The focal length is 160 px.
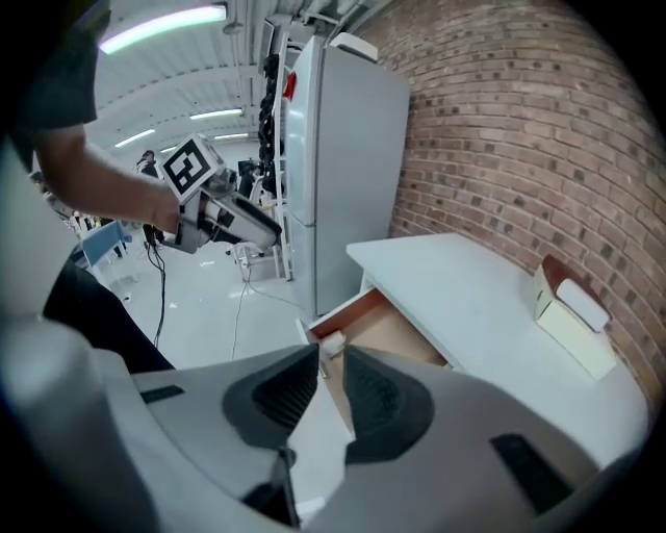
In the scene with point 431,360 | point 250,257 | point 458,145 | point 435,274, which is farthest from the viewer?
point 250,257

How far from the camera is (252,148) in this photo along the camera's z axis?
4.319 m

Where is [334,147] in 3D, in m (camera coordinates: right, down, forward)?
(-0.003, -0.508, 0.568)

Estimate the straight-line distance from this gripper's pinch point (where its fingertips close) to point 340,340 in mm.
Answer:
389

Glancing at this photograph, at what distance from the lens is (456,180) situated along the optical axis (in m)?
0.558

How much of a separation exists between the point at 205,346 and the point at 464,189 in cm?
168.0

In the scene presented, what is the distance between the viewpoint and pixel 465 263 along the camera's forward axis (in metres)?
0.363

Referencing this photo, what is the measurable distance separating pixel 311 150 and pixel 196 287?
1.585 metres

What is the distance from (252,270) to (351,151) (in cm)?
144.8

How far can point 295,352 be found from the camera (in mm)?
91

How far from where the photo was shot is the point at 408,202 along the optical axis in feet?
2.769

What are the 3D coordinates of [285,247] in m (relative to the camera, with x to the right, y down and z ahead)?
(-0.418, -0.167, 1.276)

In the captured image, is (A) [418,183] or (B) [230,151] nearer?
(A) [418,183]

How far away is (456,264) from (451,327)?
23.9cm

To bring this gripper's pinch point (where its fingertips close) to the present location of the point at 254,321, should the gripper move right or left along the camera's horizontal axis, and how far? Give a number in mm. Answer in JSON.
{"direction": "left", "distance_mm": 574}

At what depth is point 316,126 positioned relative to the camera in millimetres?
493

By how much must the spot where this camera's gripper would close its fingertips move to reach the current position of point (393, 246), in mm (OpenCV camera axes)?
(169, -111, 308)

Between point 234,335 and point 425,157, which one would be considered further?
point 234,335

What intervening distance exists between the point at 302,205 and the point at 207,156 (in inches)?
23.29

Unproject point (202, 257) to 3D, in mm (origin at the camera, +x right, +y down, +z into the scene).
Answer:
(-1729, -123, 1675)

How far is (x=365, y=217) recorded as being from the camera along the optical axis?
834 millimetres

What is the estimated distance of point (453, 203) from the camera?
606 mm

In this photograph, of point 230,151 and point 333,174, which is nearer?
point 333,174

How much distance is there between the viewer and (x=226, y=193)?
0.191 meters

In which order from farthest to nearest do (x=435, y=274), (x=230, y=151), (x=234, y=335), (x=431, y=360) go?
(x=230, y=151)
(x=234, y=335)
(x=431, y=360)
(x=435, y=274)

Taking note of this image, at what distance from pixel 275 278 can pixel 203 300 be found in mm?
687

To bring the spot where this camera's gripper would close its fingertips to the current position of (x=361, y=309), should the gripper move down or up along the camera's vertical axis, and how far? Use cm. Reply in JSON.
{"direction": "down", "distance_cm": 8.4}
